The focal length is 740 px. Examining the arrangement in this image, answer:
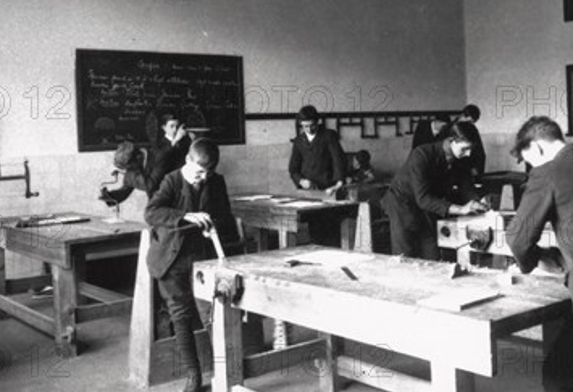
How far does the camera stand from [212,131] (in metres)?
8.29

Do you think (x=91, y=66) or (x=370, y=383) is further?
(x=91, y=66)

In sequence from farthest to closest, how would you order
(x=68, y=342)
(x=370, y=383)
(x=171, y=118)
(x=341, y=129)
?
(x=341, y=129), (x=171, y=118), (x=68, y=342), (x=370, y=383)

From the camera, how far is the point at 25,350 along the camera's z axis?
5.51 metres

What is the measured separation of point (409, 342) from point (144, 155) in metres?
4.46

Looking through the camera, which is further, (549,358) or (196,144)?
(196,144)

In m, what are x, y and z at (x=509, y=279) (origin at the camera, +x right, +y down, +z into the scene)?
(0.93, 0.35, 3.08)

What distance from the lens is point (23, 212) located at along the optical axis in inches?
278

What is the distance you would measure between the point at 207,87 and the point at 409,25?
3.48m

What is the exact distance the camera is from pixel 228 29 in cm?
845

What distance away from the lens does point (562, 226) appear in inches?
112

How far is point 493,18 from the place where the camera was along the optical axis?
34.5 feet

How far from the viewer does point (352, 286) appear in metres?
3.20

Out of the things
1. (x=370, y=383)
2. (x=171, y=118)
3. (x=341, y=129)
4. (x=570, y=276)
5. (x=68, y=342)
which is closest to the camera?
(x=570, y=276)

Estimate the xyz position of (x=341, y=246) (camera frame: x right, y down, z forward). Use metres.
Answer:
(0.47, 0.43, 6.38)

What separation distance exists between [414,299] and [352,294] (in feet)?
0.87

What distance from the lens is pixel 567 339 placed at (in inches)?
115

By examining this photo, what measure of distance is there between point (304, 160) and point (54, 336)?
3.28 meters

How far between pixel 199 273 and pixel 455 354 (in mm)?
1669

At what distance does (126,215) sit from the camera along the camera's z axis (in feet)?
25.3

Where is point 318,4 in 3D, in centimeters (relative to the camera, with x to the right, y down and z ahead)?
(41, -242, 925)

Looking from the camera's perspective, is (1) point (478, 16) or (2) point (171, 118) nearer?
(2) point (171, 118)

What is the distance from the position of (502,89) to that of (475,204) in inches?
232
